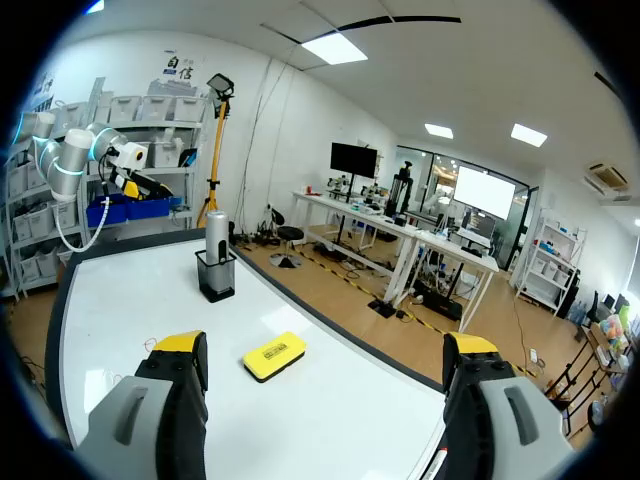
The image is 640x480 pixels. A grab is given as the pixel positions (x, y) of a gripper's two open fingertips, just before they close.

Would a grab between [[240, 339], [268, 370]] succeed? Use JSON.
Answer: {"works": false, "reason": "finger_hits_object"}

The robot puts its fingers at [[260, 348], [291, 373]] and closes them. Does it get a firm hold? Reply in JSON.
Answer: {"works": true}

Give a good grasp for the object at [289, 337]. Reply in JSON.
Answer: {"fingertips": [[263, 342], [295, 376]]}

